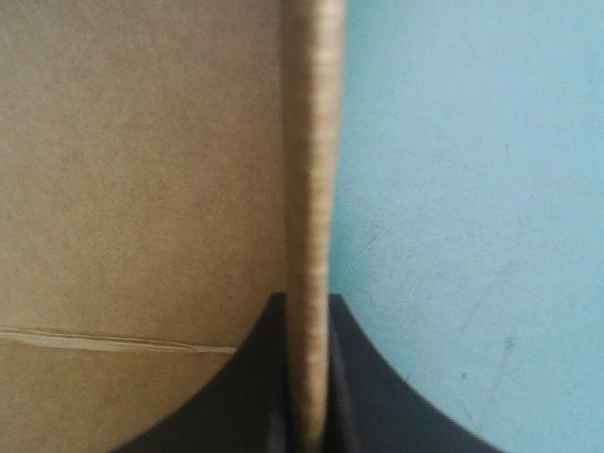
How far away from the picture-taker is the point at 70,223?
0.195 meters

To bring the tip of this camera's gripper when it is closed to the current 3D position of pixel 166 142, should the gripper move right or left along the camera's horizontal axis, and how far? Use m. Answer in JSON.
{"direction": "left", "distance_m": 0.053}

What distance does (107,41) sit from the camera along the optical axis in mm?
173

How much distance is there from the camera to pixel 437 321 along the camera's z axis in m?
0.332

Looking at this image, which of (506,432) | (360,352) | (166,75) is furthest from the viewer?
(506,432)

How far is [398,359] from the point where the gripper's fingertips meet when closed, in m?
0.228

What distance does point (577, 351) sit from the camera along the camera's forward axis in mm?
320

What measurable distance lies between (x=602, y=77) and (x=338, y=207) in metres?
0.234

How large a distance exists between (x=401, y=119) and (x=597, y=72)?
16.0 centimetres

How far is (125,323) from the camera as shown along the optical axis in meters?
0.205

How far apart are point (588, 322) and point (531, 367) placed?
51 mm

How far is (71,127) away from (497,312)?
0.957 feet

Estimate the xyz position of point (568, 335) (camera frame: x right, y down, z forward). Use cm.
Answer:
(18.4, 9.0, 32.3)

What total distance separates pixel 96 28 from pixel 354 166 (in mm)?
230

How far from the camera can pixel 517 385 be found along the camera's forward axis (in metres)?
0.317

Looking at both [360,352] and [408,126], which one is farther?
[408,126]

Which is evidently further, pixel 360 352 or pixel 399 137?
pixel 399 137

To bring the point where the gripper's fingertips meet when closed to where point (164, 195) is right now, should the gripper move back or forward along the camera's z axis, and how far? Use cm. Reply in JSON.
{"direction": "forward", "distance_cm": 6.5}

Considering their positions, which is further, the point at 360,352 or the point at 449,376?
the point at 449,376

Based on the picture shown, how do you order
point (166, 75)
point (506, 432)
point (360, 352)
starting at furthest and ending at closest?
1. point (506, 432)
2. point (166, 75)
3. point (360, 352)

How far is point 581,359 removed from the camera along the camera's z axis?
318 millimetres

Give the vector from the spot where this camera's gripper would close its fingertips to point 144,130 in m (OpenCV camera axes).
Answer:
(-0.062, -0.061, 0.059)

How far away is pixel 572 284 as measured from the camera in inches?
13.07

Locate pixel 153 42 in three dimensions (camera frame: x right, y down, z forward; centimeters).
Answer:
(-5.4, -5.9, 17.1)

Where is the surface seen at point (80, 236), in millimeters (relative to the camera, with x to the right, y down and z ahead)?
(-92, 13, 196)

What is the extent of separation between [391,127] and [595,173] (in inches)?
6.07

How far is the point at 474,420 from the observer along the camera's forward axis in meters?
0.313
